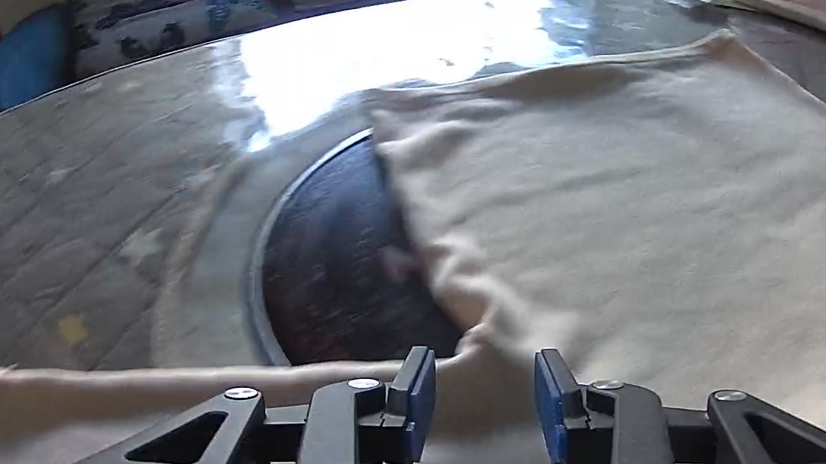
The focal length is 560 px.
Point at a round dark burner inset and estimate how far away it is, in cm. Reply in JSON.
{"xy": [341, 285], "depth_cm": 23.3}
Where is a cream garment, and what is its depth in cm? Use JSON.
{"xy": [676, 217], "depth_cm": 25.5}
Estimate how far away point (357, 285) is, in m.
0.233
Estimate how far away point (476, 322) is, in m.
0.203
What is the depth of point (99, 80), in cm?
42.4
